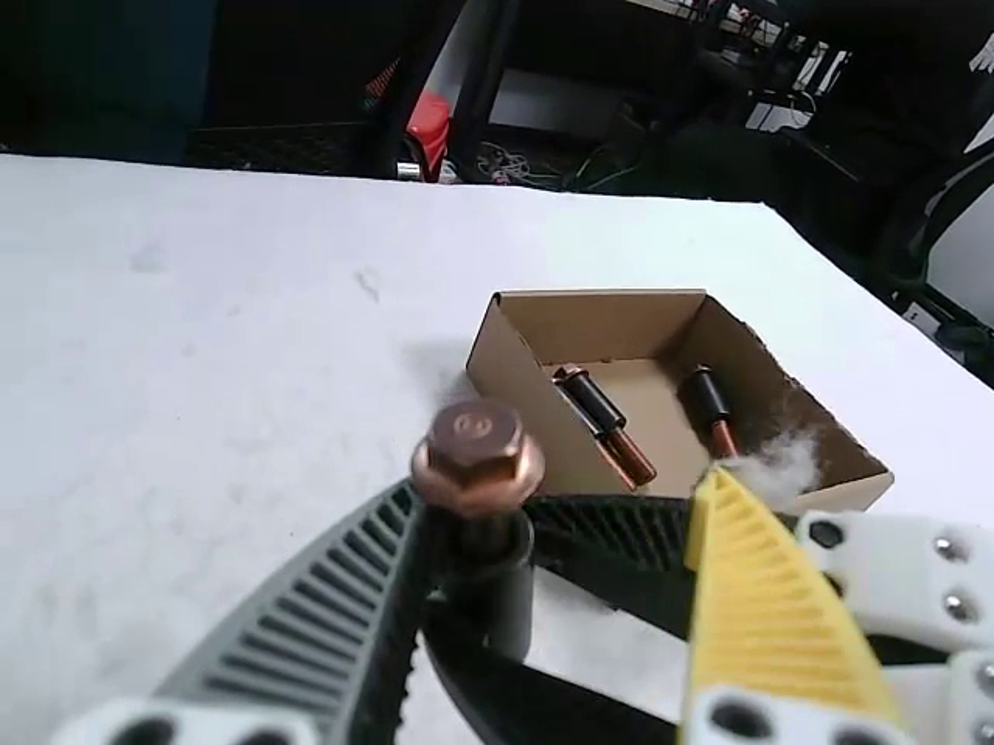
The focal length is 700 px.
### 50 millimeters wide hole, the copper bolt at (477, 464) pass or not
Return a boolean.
true

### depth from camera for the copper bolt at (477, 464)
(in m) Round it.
0.11 meters

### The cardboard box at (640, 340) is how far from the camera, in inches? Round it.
16 inches

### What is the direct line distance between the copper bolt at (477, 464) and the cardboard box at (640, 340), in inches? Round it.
12 inches

